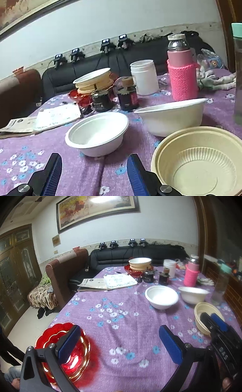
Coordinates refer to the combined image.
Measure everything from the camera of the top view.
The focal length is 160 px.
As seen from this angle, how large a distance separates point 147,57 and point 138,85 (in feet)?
3.213

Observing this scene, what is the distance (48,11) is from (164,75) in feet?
5.419

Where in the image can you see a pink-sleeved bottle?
(182,73)

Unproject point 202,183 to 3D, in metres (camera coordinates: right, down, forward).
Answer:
(0.114, 0.108, 0.178)

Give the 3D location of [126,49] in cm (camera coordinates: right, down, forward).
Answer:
(5.7, -45.1, 148.1)

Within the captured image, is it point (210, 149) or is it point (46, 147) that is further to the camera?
point (46, 147)

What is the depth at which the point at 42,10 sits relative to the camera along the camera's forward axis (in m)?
1.584

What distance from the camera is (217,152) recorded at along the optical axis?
0.203 meters

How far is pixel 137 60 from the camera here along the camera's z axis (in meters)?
1.443

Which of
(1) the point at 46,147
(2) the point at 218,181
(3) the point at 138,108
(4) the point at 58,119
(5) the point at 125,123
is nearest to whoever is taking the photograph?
(2) the point at 218,181

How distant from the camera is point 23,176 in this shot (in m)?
0.280

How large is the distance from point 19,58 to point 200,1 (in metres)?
2.295

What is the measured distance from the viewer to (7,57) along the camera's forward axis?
189.2cm

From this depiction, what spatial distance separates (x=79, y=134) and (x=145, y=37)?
56.13 inches

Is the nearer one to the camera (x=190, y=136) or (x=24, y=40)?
(x=190, y=136)

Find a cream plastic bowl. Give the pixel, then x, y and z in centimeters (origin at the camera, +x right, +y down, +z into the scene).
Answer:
(202, 163), at (12.4, 9.0, 20.7)

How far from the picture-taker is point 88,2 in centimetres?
151.2

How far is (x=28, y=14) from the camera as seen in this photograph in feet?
5.298

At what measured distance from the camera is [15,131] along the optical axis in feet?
1.633
